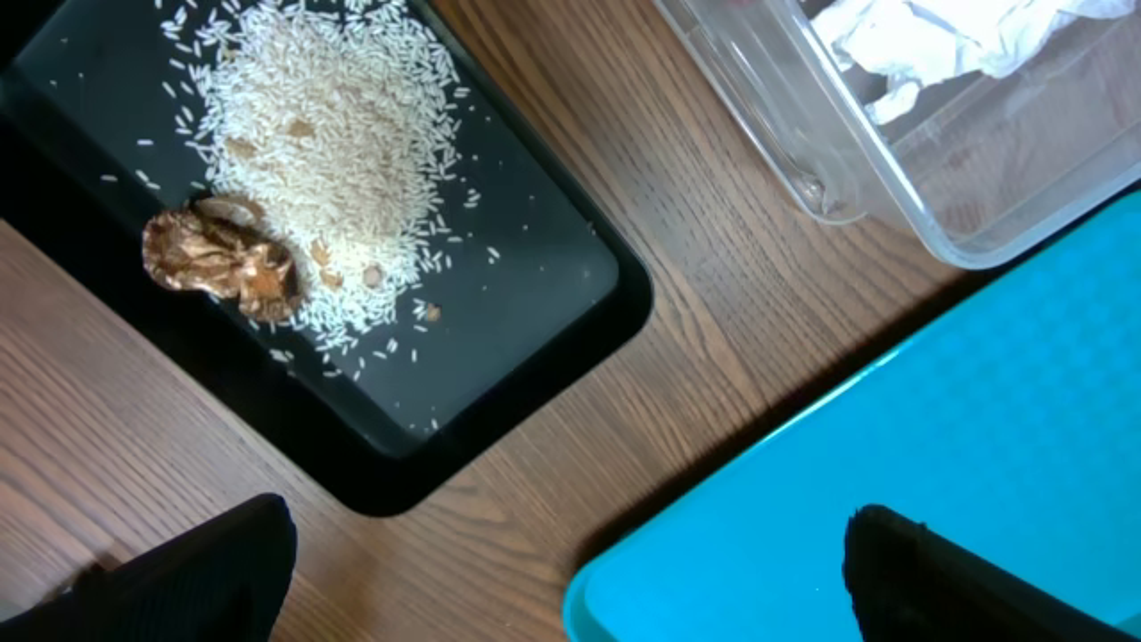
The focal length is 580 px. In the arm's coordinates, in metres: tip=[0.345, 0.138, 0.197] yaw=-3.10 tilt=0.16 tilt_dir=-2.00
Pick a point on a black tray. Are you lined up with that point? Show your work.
Black tray: pixel (544, 311)
Spot straight below the gripper: (543, 264)
Gap right in the picture ≈ 0.001 m
Gap up in the picture ≈ -0.024 m
Picture right, in the arm's axes = (cos(yaw), sin(yaw)) = (cos(-3.10), sin(-3.10)) = (-0.999, -0.042)
Picture up, in the arm's axes = (-sin(yaw), cos(yaw)) = (0.042, -0.999)
Move = gap right * picture right + gap up * picture up = 0.001 * (-0.999, -0.042) + (-0.024) * (0.042, -0.999) = (-0.002, 0.024) m
Goal = tip + move = (0.345, 0.138) + (-0.002, 0.024) = (0.343, 0.162) m
Distance to move = sqrt((-0.002)^2 + 0.024^2) = 0.024 m
Lined up (within 0.02 m)? 0.024 >= 0.02, so no
